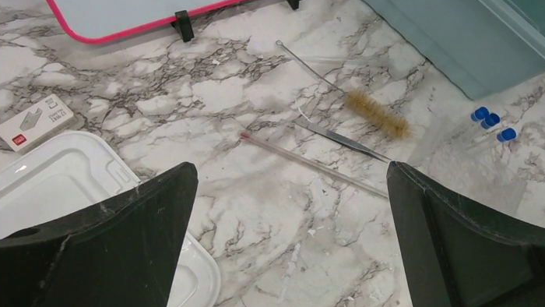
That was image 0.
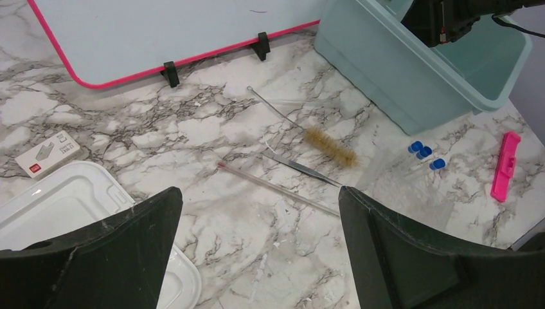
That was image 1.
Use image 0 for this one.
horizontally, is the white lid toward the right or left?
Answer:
left
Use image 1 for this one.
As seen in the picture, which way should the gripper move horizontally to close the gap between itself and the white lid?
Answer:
left
